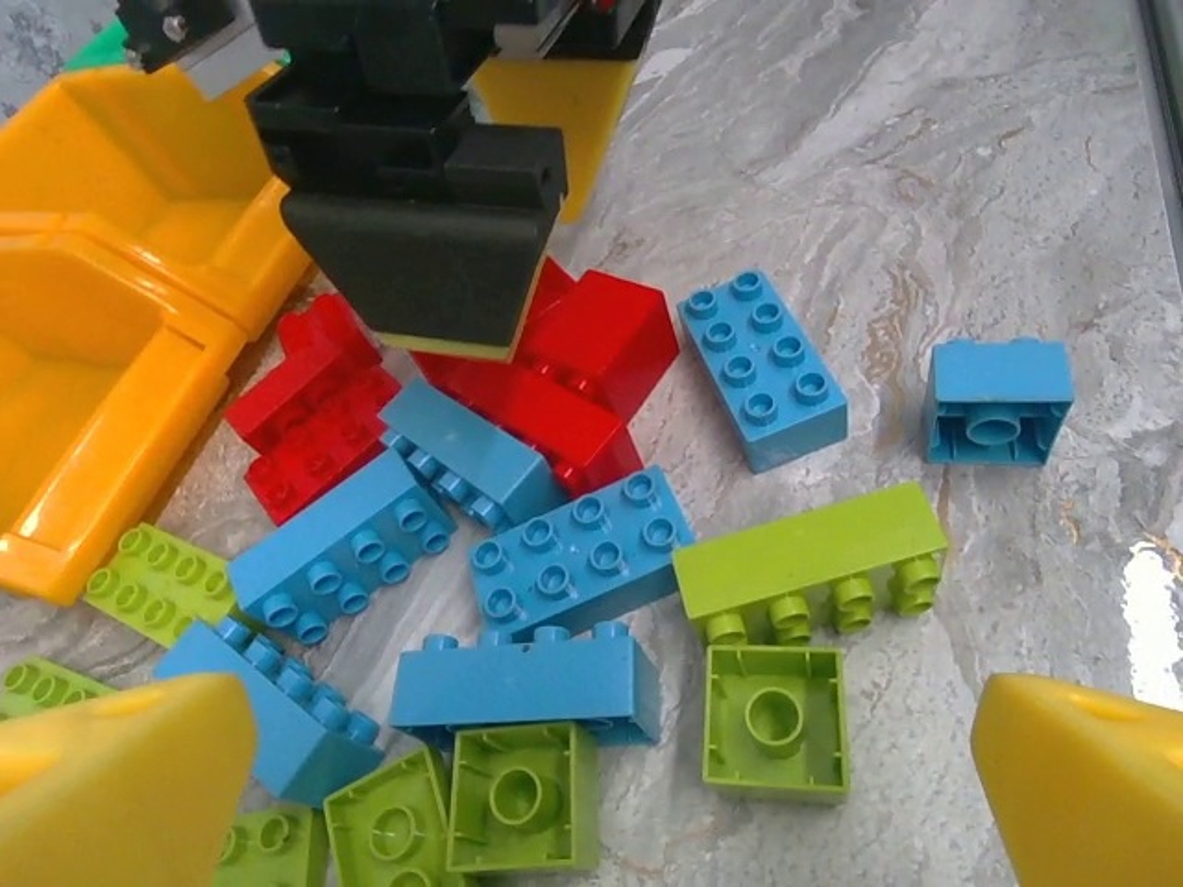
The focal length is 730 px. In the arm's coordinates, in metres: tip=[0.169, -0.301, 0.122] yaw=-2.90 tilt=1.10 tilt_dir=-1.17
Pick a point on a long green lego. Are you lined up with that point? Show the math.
Long green lego: at (840, 562)
Spot straight below the gripper: (734, 835)
Error right in the image ≈ 0.035 m
Error up in the image ≈ 0.052 m
Image right, in the arm's axes = (cos(yaw), sin(yaw)) = (cos(-2.90), sin(-2.90)) = (-0.971, -0.239)
Image up, in the arm's axes = (-sin(yaw), cos(yaw)) = (0.239, -0.971)
Move = error right × image right + error up × image up = 0.035 × (-0.971, -0.239) + 0.052 × (0.239, -0.971) = (-0.022, -0.059) m
New position = tip + move = (0.169, -0.301) + (-0.022, -0.059) = (0.147, -0.360) m
Length of the move = √((-0.022)² + (-0.059)²) = 0.063 m
Lined up (within 0.02 m)? 0.063 ≥ 0.02, so no
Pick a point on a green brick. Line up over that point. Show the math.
Green brick: at (524, 780)
Spot straight below the gripper: (734, 835)
Error right in the image ≈ -0.048 m
Error up in the image ≈ 0.011 m
Image right, in the arm's axes = (cos(yaw), sin(yaw)) = (cos(-2.90), sin(-2.90)) = (-0.971, -0.239)
Image up, in the arm's axes = (-sin(yaw), cos(yaw)) = (0.239, -0.971)
Move = error right × image right + error up × image up = -0.048 × (-0.971, -0.239) + 0.011 × (0.239, -0.971) = (0.049, 0.001) m
New position = tip + move = (0.169, -0.301) + (0.049, 0.001) = (0.218, -0.300) m
Length of the move = √(0.049² + 0.001²) = 0.049 m
Lined up already (within 0.02 m)? 0.049 ≥ 0.02, so no
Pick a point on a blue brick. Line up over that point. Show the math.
Blue brick: at (773, 383)
Spot straight below the gripper: (734, 835)
Error right in the image ≈ 0.026 m
Error up in the image ≈ 0.119 m
Image right, in the arm's axes = (cos(yaw), sin(yaw)) = (cos(-2.90), sin(-2.90)) = (-0.971, -0.239)
Image up, in the arm's axes = (-sin(yaw), cos(yaw)) = (0.239, -0.971)
Move = error right × image right + error up × image up = 0.026 × (-0.971, -0.239) + 0.119 × (0.239, -0.971) = (0.003, -0.122) m
New position = tip + move = (0.169, -0.301) + (0.003, -0.122) = (0.172, -0.423) m
Length of the move = √(0.003² + (-0.122)²) = 0.122 m
Lined up already (within 0.02 m)? 0.122 ≥ 0.02, so no
